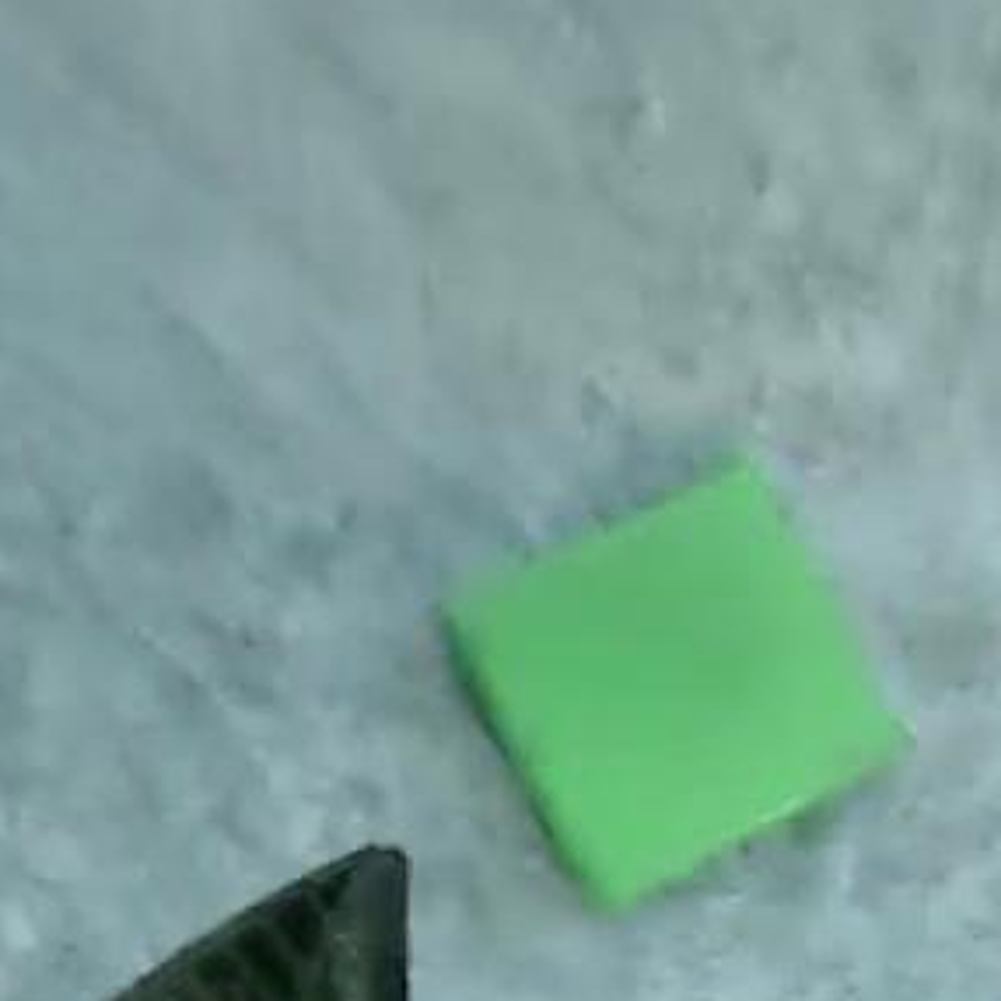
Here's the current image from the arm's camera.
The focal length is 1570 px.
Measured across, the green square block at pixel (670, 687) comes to 3.6 cm.
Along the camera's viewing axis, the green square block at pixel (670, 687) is 15.8 cm out.
